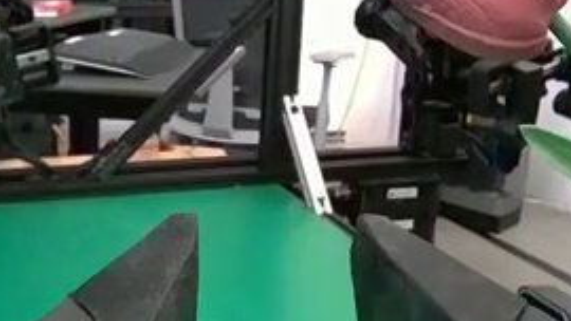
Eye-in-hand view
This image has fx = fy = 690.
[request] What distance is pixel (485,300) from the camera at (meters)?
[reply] The depth of pixel (485,300) is 0.078 meters.
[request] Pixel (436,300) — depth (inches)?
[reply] In camera coordinates, pixel (436,300) has a depth of 3.1 inches.
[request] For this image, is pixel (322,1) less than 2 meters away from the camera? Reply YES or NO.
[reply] NO
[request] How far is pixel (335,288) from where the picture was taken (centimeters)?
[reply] The range from the camera to pixel (335,288) is 58.3 centimeters.
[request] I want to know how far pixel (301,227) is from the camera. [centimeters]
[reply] The distance between the lens and pixel (301,227) is 71.0 centimeters.
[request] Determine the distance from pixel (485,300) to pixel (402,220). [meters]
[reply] Pixel (485,300) and pixel (402,220) sit about 0.860 meters from each other.
